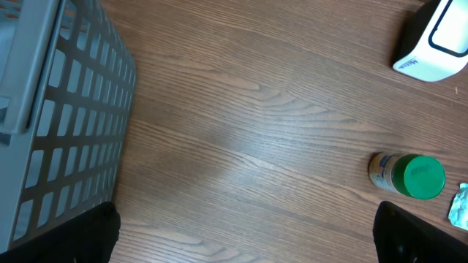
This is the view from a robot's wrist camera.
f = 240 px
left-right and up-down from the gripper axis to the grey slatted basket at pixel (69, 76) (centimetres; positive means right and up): (-12.2, 3.3)
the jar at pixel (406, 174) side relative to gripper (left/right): right
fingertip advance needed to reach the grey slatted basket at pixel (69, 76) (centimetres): 10.3
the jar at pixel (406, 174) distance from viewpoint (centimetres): 34.3
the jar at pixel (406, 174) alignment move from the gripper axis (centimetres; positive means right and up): (25.0, -13.4)
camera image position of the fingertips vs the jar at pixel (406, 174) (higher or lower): lower
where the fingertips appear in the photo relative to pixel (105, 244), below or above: above
